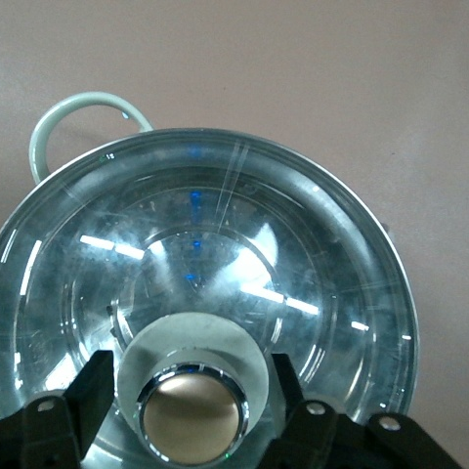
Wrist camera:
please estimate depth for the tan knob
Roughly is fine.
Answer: 15 centimeters.
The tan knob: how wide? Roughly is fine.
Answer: 4 centimeters.
